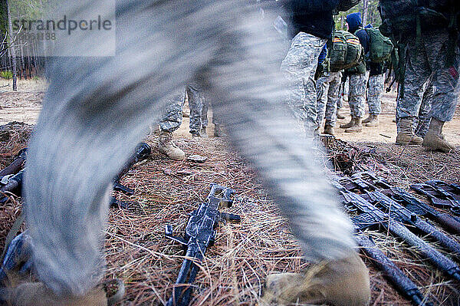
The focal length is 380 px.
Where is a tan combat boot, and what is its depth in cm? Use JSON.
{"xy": [436, 137], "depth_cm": 359.4}
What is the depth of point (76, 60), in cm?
132.1
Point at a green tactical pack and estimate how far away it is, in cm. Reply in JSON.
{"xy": [345, 51], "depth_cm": 445.7}
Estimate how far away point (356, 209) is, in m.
2.263
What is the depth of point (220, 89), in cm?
138.8
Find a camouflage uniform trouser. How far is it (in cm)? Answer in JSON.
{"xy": [303, 77], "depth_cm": 294.1}
